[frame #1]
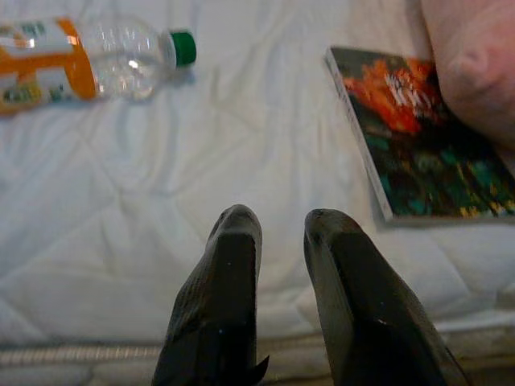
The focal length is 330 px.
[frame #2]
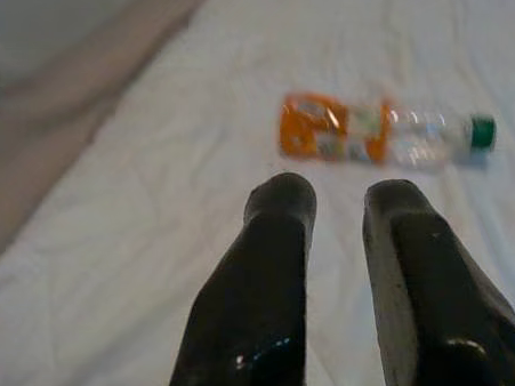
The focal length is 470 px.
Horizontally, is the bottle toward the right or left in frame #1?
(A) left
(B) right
(A) left
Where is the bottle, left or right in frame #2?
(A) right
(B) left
(A) right
